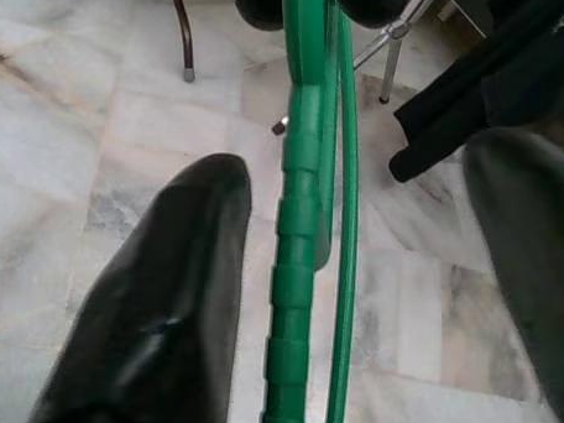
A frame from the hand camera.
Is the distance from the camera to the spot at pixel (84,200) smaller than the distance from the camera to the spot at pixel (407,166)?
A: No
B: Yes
B: Yes
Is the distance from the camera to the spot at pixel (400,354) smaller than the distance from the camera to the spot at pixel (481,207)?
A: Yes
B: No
B: No
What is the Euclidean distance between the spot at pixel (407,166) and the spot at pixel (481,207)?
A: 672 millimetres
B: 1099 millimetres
B: 1099 millimetres
